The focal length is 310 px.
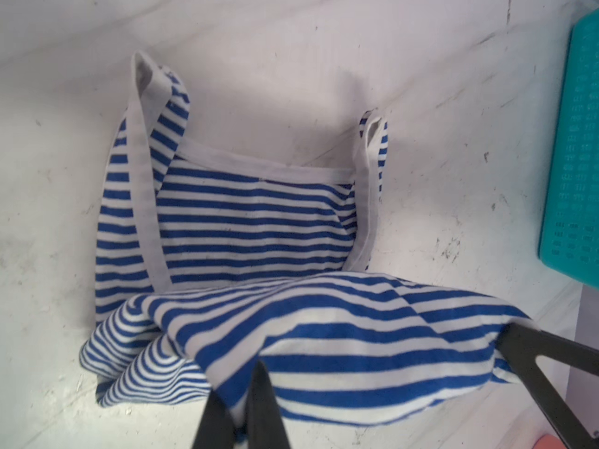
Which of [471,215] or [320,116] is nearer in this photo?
[320,116]

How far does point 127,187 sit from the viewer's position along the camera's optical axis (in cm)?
16.2

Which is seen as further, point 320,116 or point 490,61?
point 490,61

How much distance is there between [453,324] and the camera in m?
0.17

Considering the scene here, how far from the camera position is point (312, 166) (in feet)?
0.81

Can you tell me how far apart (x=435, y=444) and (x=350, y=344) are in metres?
0.36

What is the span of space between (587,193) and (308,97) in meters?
0.36

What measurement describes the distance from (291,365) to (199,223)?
12.6 cm

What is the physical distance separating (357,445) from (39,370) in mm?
280

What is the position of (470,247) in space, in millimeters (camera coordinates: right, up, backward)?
(178, -21, -378)

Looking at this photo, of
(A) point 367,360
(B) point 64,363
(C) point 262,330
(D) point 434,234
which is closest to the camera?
(C) point 262,330

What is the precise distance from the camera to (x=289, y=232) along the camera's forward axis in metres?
0.24

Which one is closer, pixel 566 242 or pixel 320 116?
pixel 320 116

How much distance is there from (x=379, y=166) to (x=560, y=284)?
1.283 feet

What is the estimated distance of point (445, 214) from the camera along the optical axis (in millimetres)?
346

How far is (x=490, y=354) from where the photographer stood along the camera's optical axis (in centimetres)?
18.4

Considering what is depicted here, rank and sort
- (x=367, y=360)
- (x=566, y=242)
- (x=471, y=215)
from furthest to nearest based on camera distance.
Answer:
(x=566, y=242), (x=471, y=215), (x=367, y=360)

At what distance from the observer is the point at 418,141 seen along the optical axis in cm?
30.8

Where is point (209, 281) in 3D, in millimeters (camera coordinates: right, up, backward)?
(-61, -36, -206)

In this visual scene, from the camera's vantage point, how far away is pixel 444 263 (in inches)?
14.05

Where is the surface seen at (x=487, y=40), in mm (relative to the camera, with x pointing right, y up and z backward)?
(185, 174, -343)

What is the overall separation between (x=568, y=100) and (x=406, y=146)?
263 mm

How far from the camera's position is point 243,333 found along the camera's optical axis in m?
0.09
